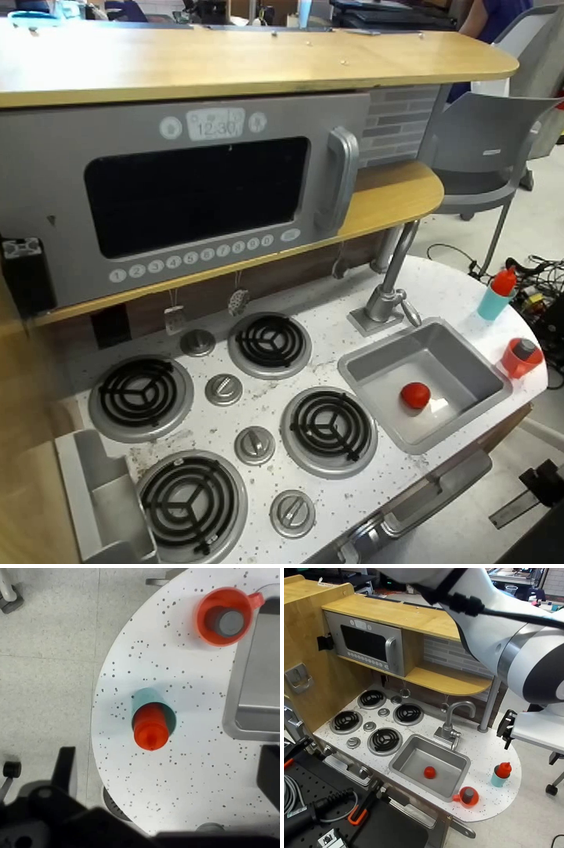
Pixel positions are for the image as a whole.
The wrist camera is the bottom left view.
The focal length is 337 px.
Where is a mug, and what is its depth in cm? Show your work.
Location: (232, 596)
Edge pixels: (201, 600), (249, 627)
Apparent size = sqrt((249 - 201)^2 + (627 - 600)^2) = 55 px
True size: about 5.7 cm
Depth = focal length * true size / apparent size = 337 * 5.7 / 55 = 34.9 cm
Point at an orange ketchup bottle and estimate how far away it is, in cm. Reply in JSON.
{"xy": [150, 729], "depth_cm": 30.9}
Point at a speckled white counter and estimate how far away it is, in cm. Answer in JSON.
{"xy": [191, 775], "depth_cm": 45.6}
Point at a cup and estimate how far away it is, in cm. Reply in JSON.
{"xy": [146, 694], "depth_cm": 39.0}
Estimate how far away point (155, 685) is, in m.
0.410
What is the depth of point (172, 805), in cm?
47.3
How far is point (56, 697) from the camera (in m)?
1.020
